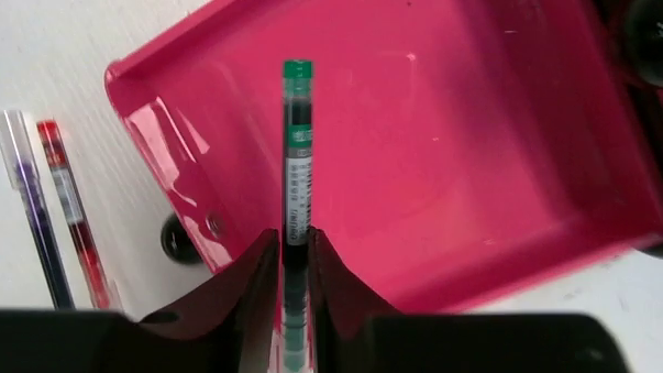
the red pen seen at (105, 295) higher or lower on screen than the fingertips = Lower.
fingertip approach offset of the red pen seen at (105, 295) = 1.2 in.
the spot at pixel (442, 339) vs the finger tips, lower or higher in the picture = Lower.
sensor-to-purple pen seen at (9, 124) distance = 9.5 in.
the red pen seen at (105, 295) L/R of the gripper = Left.
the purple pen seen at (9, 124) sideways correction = Left by 6.5 in.
